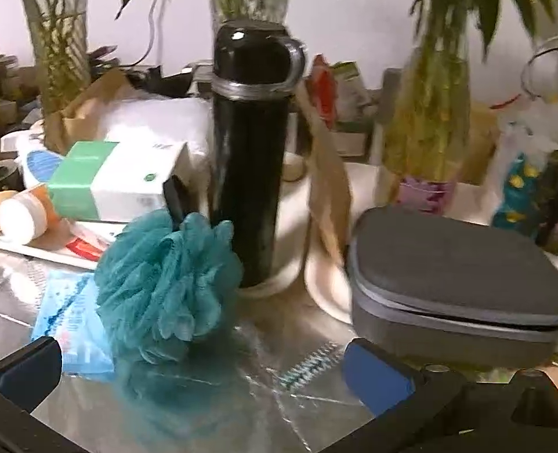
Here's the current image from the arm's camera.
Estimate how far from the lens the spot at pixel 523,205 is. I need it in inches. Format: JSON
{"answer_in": 17.9}
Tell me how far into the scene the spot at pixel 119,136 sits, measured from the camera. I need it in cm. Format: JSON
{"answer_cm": 47.8}
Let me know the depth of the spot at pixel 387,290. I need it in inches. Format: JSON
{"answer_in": 12.2}
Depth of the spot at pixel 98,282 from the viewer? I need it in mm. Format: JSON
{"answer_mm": 298}
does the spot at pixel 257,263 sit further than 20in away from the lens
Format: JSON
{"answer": false}
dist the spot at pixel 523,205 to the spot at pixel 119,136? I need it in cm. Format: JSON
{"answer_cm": 48.2}
